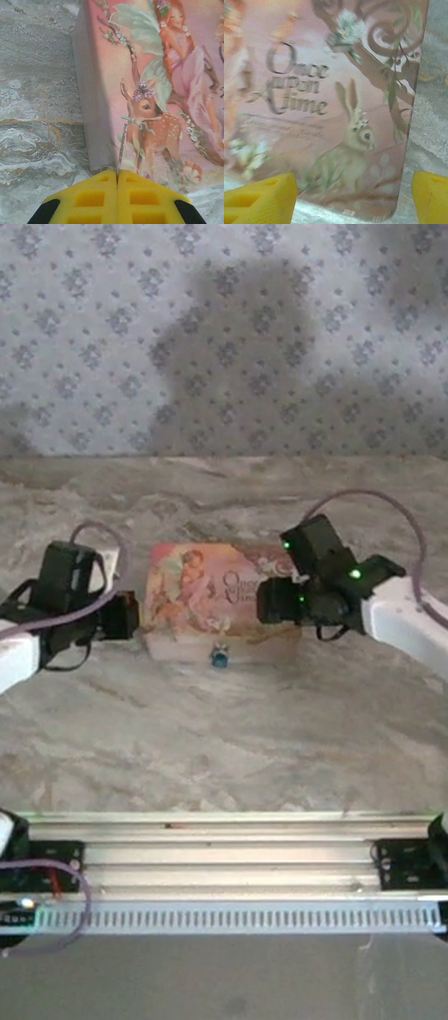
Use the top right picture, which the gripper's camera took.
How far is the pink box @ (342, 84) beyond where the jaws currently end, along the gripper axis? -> 0.064m
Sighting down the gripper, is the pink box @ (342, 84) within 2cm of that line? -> No
